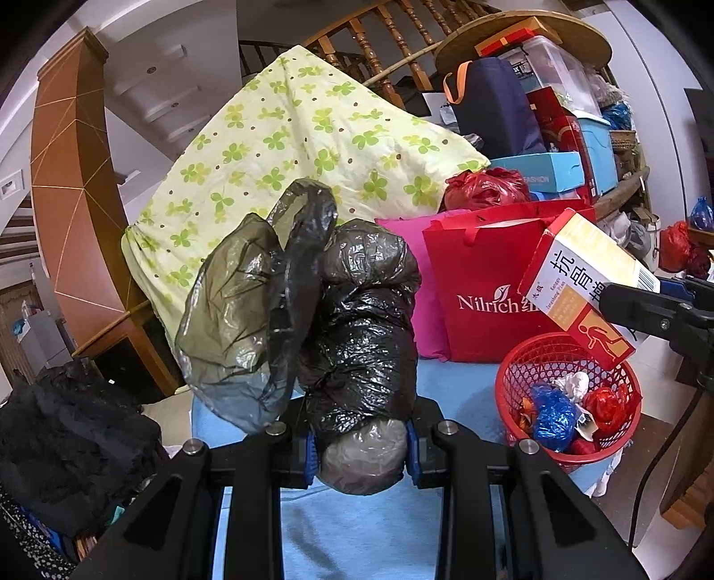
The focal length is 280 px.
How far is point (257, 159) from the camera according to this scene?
1.020 meters

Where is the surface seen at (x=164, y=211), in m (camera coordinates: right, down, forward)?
(-0.856, -0.421, 0.949)

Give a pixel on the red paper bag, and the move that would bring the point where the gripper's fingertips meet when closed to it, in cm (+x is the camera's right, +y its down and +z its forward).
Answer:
[482,286], offset (23.3, -7.0, 33.6)

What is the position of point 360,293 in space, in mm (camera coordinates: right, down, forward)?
(1, -4, 101)

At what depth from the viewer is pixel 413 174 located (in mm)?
751

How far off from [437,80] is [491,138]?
0.954 metres

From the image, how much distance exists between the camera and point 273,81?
95.0cm

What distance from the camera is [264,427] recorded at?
0.074m

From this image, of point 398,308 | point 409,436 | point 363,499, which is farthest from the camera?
point 363,499

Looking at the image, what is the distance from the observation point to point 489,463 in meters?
0.064

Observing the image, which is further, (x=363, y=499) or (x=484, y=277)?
(x=484, y=277)

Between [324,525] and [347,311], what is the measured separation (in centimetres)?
45.0

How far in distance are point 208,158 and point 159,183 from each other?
3534 millimetres

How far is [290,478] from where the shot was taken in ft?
0.216

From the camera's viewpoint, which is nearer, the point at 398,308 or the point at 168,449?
the point at 398,308

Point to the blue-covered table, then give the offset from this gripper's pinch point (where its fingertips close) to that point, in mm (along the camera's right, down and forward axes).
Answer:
(357, 527), offset (2, 320, 202)

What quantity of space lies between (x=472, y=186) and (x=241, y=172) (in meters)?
0.945

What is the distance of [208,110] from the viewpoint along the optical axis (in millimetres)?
2592

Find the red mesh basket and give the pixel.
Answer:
(536, 357)

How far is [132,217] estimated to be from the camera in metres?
3.088
